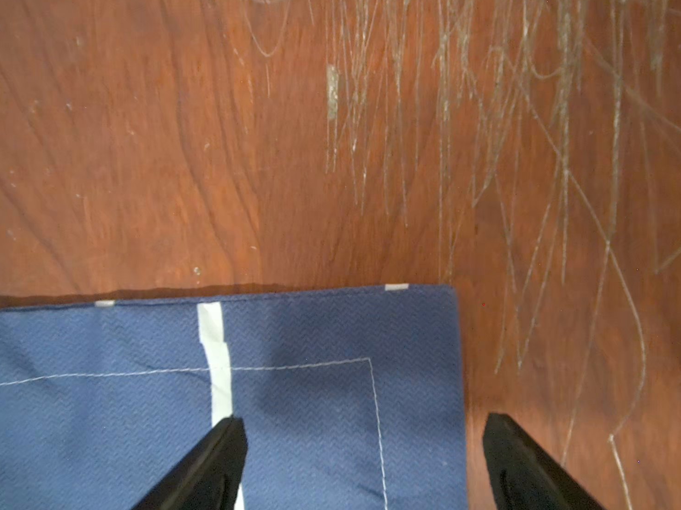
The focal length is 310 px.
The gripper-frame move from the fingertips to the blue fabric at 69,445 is 11.6 cm left, 2.4 cm down and 1.3 cm forward.
